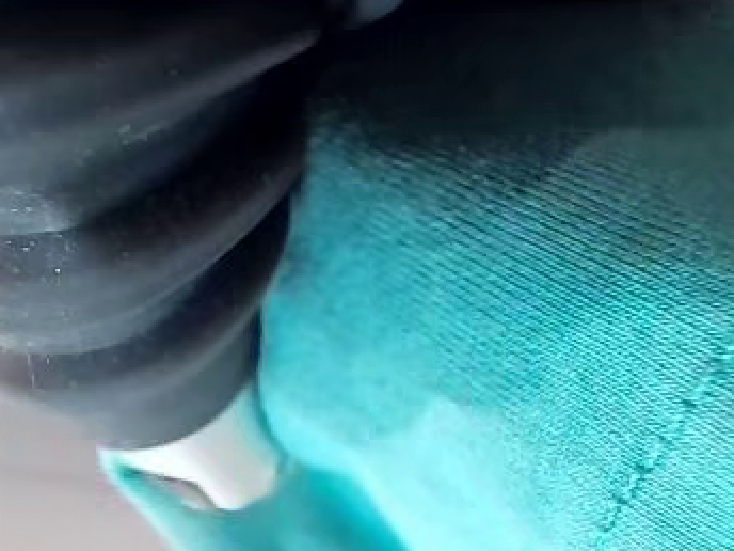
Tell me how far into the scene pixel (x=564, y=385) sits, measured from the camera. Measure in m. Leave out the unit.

0.063

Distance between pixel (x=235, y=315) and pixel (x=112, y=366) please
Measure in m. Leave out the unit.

0.014

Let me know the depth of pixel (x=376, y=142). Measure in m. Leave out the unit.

0.071

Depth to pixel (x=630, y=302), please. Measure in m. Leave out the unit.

0.060

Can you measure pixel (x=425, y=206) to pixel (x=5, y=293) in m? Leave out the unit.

0.042

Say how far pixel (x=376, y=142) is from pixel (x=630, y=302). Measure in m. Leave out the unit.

0.031

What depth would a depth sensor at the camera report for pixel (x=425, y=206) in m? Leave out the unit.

0.068

